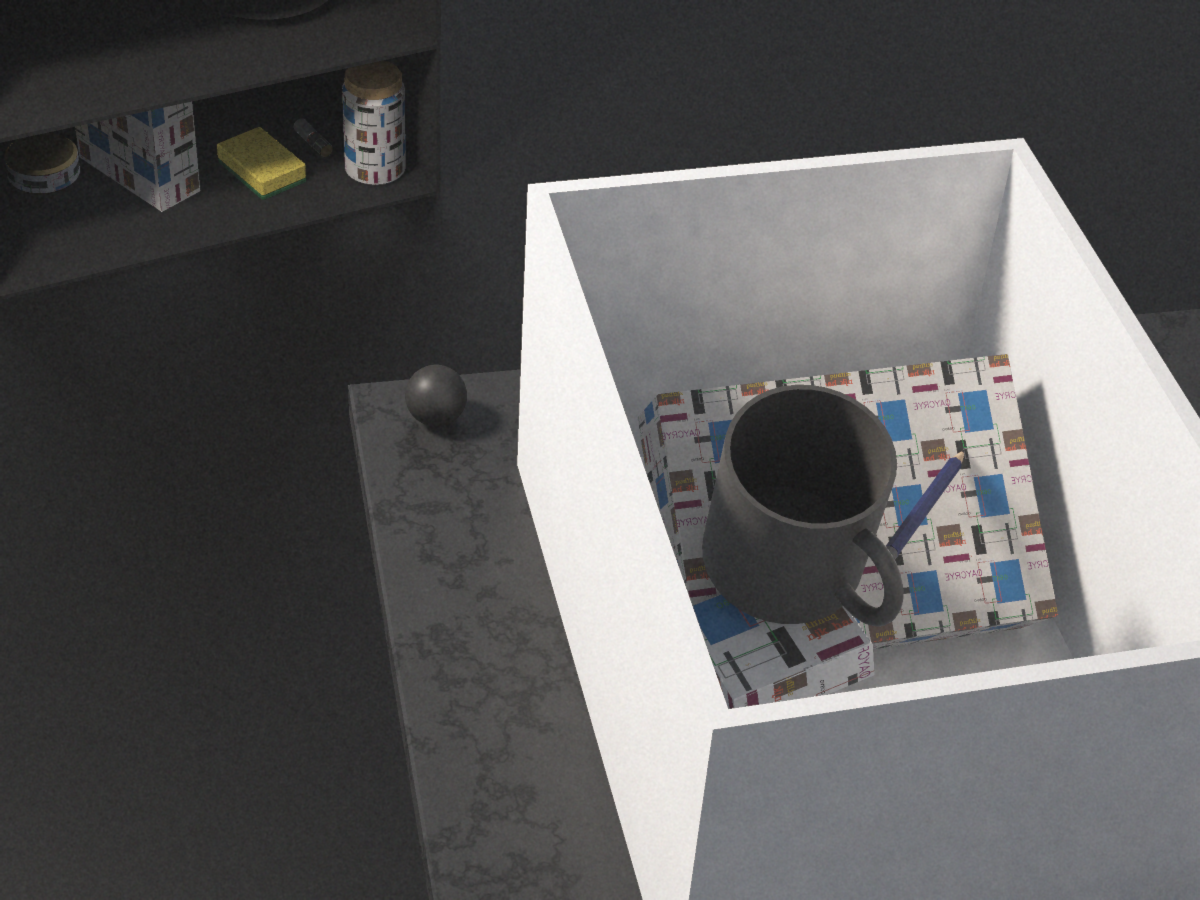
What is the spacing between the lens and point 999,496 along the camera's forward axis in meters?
1.228

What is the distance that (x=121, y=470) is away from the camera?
221.1 centimetres

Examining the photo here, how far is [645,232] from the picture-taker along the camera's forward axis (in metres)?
1.238

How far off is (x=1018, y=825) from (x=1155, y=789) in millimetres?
70

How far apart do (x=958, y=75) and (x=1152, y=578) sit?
179.0cm

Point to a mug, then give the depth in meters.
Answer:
(808, 481), 1.179 meters

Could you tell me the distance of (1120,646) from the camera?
3.920 ft

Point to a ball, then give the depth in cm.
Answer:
[436, 395], 135.2 cm

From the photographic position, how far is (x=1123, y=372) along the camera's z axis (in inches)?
45.31

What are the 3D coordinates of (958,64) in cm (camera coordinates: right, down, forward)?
(47.9, -51.5, 285.3)

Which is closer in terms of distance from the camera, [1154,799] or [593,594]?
[1154,799]

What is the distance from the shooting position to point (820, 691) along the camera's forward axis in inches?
44.85

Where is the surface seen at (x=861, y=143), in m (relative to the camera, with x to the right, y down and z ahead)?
(0.332, -0.389, 2.708)

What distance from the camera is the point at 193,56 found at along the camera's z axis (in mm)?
2393

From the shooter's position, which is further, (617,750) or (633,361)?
(633,361)

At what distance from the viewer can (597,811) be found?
1.164m

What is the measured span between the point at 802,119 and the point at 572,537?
1.634 m

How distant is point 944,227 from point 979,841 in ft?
1.348

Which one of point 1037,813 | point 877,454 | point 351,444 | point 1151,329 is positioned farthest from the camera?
point 351,444
